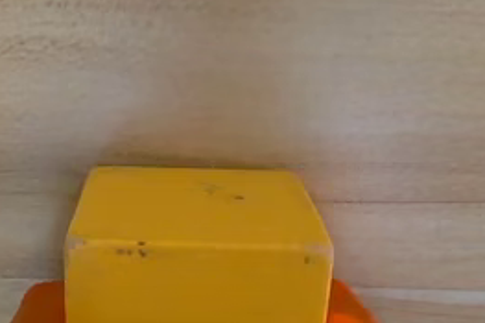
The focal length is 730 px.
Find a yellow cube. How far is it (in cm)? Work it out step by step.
Pixel: (200, 268)
Edges: (67, 308), (325, 314)
Size in the image = √((325 - 67)² + (314 - 308)²) = 258 px
Actual size ≈ 4.0 cm
Depth = focal length · actual size / size in the image = 730 · 4.0 / 258 = 11.3 cm
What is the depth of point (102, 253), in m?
0.110
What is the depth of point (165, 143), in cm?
14.2
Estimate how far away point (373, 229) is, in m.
0.146
